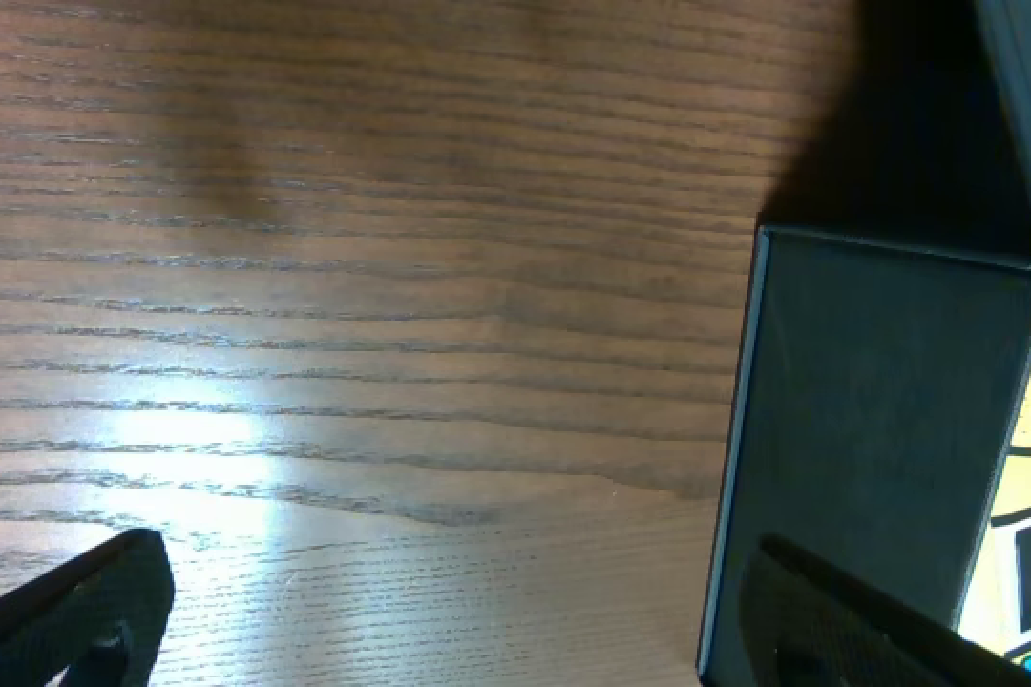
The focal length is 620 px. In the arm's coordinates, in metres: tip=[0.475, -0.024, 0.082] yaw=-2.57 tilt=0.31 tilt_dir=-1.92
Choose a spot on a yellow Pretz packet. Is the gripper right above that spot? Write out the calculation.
Yellow Pretz packet: pixel (1007, 621)
Going straight down, the gripper lands at: (369, 379)
Offset right in the picture ≈ 0.141 m
Offset up in the picture ≈ -0.044 m
Picture right, in the arm's axes = (cos(yaw), sin(yaw)) = (cos(-2.57), sin(-2.57)) = (-0.841, -0.541)
Picture up, in the arm's axes = (-sin(yaw), cos(yaw)) = (0.541, -0.841)
Move = offset right × picture right + offset up × picture up = 0.141 × (-0.841, -0.541) + (-0.044) × (0.541, -0.841) = (-0.142, -0.039) m
Target = tip + move = (0.475, -0.024) + (-0.142, -0.039) = (0.333, -0.063) m
Distance to move = √((-0.142)² + (-0.039)²) = 0.147 m
Lined up (within 0.02 m)? 0.147 ≥ 0.02, so no
